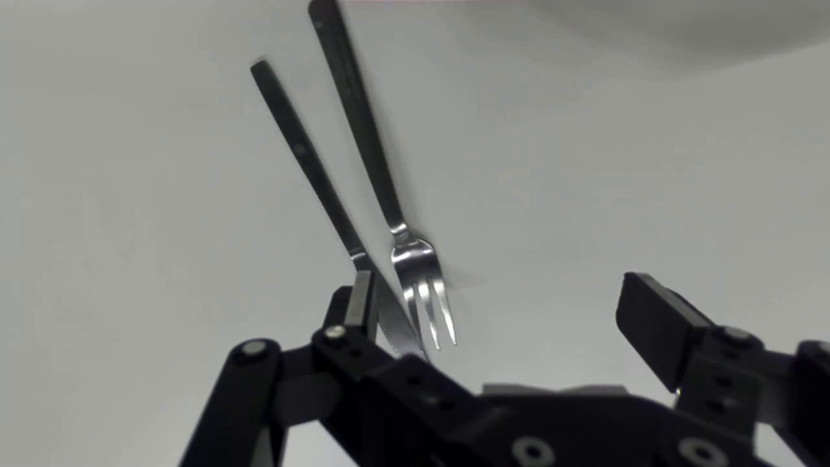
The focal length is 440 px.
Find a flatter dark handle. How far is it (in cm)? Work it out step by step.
Pixel: (277, 102)
Opposite edges: (257, 63), (357, 252)
Span in the image = √((357 − 257)² + (252 − 63)²) = 214 px
True span ≈ 11.4 cm
Depth = focal length × true span ÷ span in the image = 440 × 11.4 ÷ 214 = 23.4 cm
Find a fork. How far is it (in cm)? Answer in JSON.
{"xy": [419, 273], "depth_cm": 25.1}
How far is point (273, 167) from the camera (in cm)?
24.8
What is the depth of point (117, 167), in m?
0.262
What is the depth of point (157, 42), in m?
0.238
